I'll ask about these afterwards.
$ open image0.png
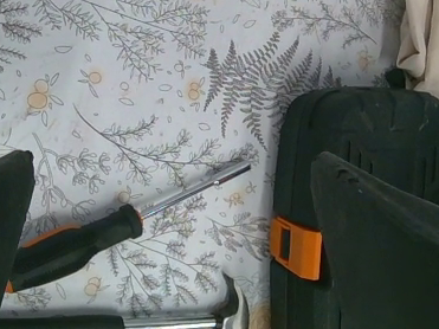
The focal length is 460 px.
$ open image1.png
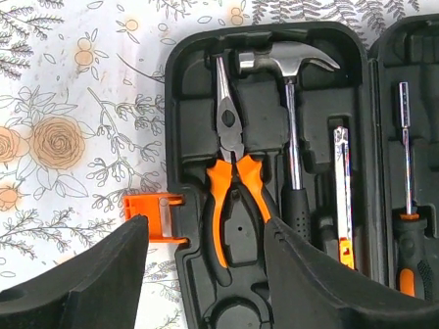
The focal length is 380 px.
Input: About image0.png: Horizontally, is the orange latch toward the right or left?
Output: Right
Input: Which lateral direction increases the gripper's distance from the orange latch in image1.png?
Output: Right
